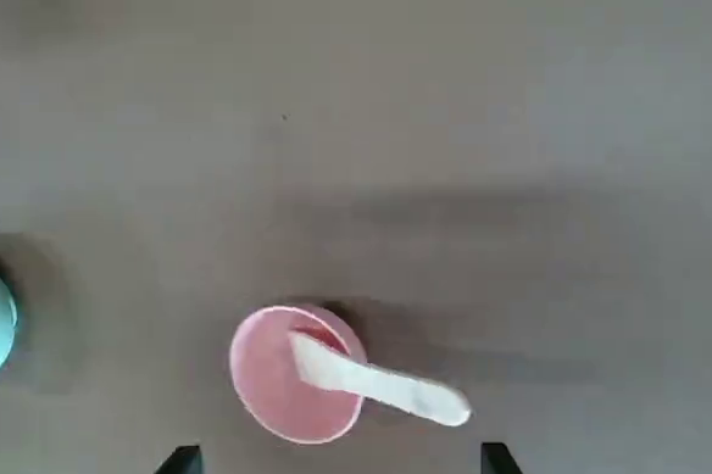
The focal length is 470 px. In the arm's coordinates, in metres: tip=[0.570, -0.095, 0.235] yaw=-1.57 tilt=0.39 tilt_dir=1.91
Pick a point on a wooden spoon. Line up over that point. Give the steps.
Wooden spoon: pixel (401, 388)
Spot straight below the gripper: (470, 284)
Offset right in the image ~ -0.029 m
Offset up in the image ~ -0.053 m
Image right, in the arm's axes = (cos(yaw), sin(yaw)) = (cos(-1.57), sin(-1.57)) = (0.001, -1.000)
Image up, in the arm's axes = (-sin(yaw), cos(yaw)) = (1.000, 0.001)
Move = offset right * image right + offset up * image up = -0.029 * (0.001, -1.000) + (-0.053) * (1.000, 0.001) = (-0.053, 0.029) m
Target = tip + move = (0.570, -0.095) + (-0.053, 0.029) = (0.517, -0.066) m
Length of the move = sqrt((-0.053)**2 + 0.029**2) = 0.060 m
Lined up already (within 0.02 m)? 0.060 >= 0.02, so no
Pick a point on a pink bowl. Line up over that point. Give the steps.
Pink bowl: pixel (295, 396)
Spot straight below the gripper: (470, 284)
Offset right in the image ~ -0.147 m
Offset up in the image ~ -0.109 m
Image right, in the arm's axes = (cos(yaw), sin(yaw)) = (cos(-1.57), sin(-1.57)) = (0.001, -1.000)
Image up, in the arm's axes = (-sin(yaw), cos(yaw)) = (1.000, 0.001)
Move = offset right * image right + offset up * image up = -0.147 * (0.001, -1.000) + (-0.109) * (1.000, 0.001) = (-0.109, 0.147) m
Target = tip + move = (0.570, -0.095) + (-0.109, 0.147) = (0.461, 0.052) m
Length of the move = sqrt((-0.109)**2 + 0.147**2) = 0.183 m
Lined up already (within 0.02 m)? 0.183 >= 0.02, so no
